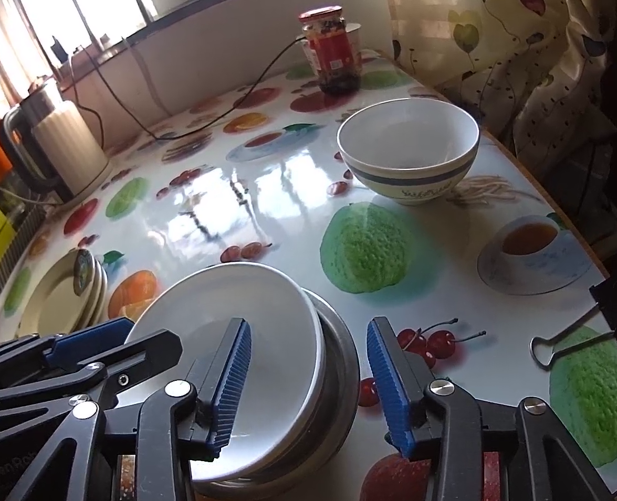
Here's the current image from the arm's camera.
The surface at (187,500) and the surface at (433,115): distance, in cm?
About 28.8 cm.
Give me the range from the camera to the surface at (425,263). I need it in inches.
Somewhere near 8.5 in.
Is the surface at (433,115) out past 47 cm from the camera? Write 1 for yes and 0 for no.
0
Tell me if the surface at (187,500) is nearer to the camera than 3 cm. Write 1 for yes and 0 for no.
0
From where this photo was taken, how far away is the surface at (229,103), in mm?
Around 567 mm.
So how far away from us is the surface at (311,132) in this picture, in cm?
38.5 cm or so.
